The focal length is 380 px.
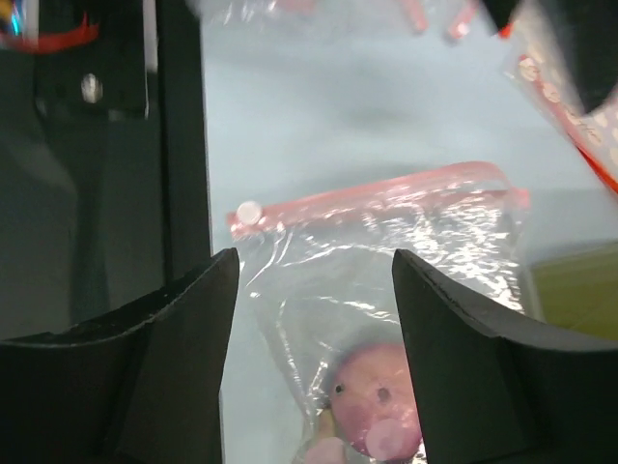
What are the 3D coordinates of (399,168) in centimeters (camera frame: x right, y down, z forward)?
(9.3, -4.0, 39.9)

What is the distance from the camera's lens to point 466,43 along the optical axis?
1.621ft

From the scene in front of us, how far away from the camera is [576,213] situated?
48.6 cm

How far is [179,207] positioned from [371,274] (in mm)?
179

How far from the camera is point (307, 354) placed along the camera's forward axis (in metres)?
0.30

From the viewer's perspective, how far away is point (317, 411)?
293mm

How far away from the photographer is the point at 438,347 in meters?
0.09

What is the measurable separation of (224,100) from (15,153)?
16.6cm

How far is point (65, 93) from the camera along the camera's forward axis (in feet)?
0.96

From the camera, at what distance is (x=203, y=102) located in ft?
1.11

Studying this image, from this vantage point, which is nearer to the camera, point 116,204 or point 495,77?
point 116,204

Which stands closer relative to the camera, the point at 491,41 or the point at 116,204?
the point at 116,204

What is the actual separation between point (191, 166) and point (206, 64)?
0.334 ft

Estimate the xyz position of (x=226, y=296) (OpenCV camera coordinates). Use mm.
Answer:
(-27, 29, 120)

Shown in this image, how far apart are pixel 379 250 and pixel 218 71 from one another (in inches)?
8.82

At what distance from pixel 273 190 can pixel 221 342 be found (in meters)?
0.23

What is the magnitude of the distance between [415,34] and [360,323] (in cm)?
34.8

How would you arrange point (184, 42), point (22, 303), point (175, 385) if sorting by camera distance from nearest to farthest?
point (175, 385) → point (22, 303) → point (184, 42)

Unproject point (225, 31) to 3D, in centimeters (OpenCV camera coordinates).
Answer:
(-8.1, -16.5, 36.4)

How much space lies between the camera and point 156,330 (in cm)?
7.5

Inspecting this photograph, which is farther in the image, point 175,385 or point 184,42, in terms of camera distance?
point 184,42

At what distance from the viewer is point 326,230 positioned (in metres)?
0.34

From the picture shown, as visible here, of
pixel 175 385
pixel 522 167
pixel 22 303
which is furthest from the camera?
pixel 522 167
